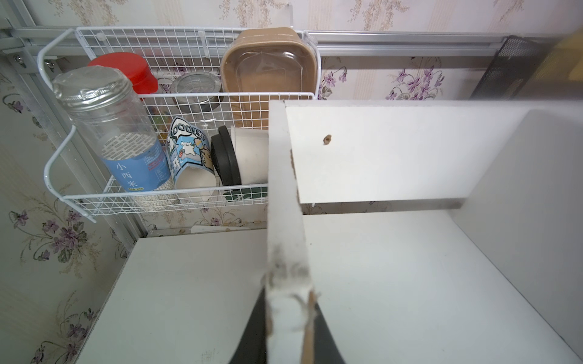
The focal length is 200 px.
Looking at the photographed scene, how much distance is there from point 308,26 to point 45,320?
61.0 cm

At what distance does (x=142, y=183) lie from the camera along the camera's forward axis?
0.787ft

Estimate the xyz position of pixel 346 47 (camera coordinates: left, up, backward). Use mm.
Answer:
(-91, 195, -322)

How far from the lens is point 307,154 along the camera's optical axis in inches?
6.62

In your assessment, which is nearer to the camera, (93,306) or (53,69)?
(53,69)

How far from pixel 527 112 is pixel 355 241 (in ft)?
0.53

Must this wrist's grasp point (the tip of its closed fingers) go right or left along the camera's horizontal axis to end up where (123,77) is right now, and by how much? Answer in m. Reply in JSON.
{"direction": "left", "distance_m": 0.154}

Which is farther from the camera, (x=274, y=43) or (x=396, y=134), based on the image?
(x=274, y=43)

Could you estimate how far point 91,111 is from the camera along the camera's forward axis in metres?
0.18

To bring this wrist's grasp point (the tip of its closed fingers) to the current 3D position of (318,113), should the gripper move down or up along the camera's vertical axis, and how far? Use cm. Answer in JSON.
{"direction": "up", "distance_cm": 9.5}

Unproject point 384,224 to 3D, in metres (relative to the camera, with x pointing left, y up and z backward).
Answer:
(-0.097, -0.043, -0.206)

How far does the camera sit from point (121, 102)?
0.622ft

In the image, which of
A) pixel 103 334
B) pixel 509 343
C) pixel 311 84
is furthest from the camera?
pixel 103 334

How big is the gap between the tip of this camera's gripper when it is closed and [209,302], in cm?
36.2

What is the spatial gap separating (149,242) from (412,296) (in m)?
0.53

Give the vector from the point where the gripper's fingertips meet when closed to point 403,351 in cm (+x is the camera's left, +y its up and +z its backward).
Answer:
(-7.3, -5.2, -3.5)

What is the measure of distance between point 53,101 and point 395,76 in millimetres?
594

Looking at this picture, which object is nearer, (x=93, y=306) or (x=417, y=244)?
(x=417, y=244)

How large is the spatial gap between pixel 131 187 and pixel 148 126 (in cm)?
7.2

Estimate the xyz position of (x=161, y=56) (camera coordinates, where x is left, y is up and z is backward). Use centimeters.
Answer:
(18.6, 16.9, -30.0)

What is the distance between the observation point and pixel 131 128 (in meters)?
0.21

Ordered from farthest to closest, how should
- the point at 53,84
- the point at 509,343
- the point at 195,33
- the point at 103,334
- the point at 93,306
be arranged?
the point at 93,306
the point at 103,334
the point at 195,33
the point at 53,84
the point at 509,343

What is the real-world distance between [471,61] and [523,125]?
34.5 centimetres

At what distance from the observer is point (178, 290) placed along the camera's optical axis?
0.40 m

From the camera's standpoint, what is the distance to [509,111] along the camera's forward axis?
0.15 m

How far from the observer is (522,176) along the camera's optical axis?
0.16 m

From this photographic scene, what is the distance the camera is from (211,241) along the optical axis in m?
0.49
